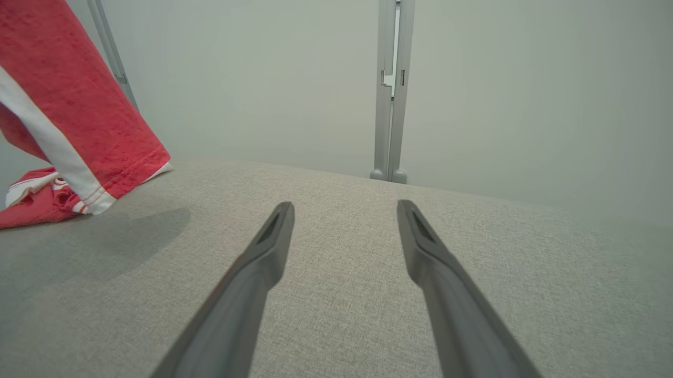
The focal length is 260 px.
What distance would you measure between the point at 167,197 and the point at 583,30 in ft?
2.563

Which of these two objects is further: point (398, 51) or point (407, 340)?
point (398, 51)

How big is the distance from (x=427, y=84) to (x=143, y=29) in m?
0.938

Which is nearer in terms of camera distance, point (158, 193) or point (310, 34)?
point (158, 193)

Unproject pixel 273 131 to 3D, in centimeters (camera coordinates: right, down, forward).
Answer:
(-20.3, -18.4, 83.0)

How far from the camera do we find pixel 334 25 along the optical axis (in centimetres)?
61.9

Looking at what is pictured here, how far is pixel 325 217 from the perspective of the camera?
1.057 feet

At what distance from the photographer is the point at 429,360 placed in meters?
0.176

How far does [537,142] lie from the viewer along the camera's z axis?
22.71 inches

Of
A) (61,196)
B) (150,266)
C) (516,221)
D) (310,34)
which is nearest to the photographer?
(150,266)

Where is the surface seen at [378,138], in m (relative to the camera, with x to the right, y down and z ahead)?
(0.114, -0.139, 0.713)

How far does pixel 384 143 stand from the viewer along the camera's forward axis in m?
0.714

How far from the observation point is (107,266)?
10.40 inches

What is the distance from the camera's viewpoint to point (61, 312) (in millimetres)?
221

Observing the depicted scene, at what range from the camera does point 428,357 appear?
0.179 meters

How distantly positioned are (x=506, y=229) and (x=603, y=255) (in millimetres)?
92

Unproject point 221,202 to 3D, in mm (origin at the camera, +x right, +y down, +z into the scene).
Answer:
(-162, 19, 361)

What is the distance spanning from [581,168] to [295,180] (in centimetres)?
63.0

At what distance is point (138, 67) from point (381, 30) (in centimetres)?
90.6

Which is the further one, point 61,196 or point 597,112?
point 597,112

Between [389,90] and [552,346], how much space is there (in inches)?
23.20

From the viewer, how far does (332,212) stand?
33.1cm

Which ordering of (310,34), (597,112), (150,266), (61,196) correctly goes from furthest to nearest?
(310,34), (597,112), (61,196), (150,266)
